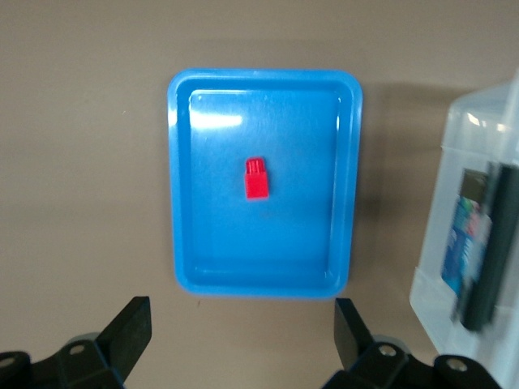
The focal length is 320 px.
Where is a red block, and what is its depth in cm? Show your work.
Position in the image: (257, 177)
Edge pixels: (257, 157), (257, 198)
Size in pixels = 198 - 157 = 41 px
True size ≈ 5.9 cm
Distance from the camera = focal length × true size / size in pixels = 320 × 5.9 / 41 = 46.0 cm
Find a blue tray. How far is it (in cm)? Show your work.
Position in the image: (183, 194)
Edge pixels: (262, 296), (265, 70)
Size in pixels = √((265 - 262)² + (296 - 70)²) = 226 px
True size ≈ 33.1 cm
Distance from the camera = focal length × true size / size in pixels = 320 × 33.1 / 226 = 46.9 cm
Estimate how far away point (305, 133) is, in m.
0.461
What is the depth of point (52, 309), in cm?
53.3
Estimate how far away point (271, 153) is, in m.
0.468
